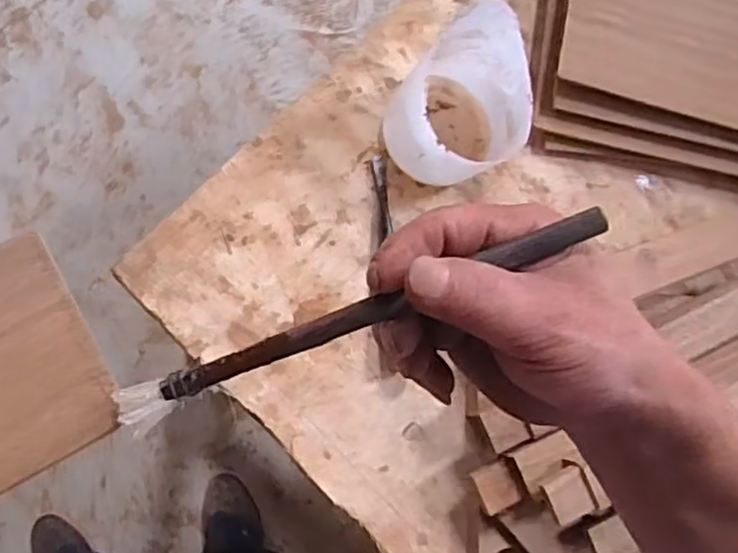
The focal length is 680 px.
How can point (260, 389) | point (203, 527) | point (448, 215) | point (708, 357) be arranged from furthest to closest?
point (203, 527)
point (708, 357)
point (260, 389)
point (448, 215)

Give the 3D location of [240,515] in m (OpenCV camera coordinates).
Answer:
(-0.230, 0.419, 1.151)

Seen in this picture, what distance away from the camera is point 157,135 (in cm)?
123.9

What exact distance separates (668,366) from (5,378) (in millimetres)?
268

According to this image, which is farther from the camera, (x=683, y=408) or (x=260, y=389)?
(x=260, y=389)

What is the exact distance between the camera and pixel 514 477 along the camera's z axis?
0.520 meters

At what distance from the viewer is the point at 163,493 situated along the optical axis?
1.153m

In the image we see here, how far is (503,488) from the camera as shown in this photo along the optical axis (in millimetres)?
518

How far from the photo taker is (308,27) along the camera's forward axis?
1344mm

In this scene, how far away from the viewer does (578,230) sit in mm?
262

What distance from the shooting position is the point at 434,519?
541 mm

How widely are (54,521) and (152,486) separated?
6.79 inches

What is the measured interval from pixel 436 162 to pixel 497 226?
0.266 metres

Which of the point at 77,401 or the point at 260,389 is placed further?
the point at 260,389

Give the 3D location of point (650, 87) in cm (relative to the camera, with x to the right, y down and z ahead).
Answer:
(22.6, -15.5, 60.5)

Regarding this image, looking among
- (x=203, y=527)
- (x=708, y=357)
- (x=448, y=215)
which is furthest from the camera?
(x=203, y=527)

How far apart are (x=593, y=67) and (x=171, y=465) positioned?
930 mm

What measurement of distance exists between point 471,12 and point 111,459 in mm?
980

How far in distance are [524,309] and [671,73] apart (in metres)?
0.447

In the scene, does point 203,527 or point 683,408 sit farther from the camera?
point 203,527

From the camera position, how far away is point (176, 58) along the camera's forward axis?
1.257 m

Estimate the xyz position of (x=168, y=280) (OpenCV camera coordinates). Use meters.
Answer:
(-0.156, 0.003, 0.502)

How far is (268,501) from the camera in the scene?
1.202 meters
